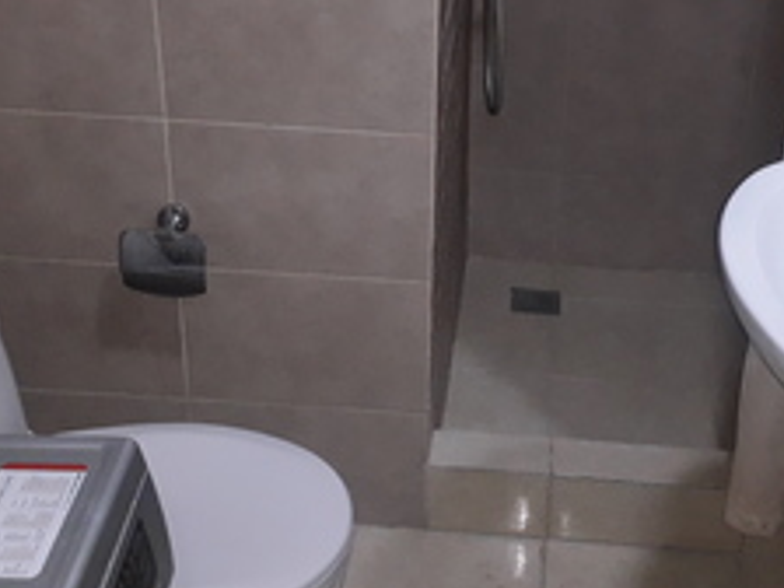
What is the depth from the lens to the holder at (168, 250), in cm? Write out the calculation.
Edge pixels: (168, 203), (168, 297)
Physical size across the view ≈ 14.5 cm
Size in the image = 297 − 203 = 94 px
Focal length ≈ 1250 px
Distance = focal length × physical size / size in the image = 1250 × 14.5 / 94 = 192.8 cm
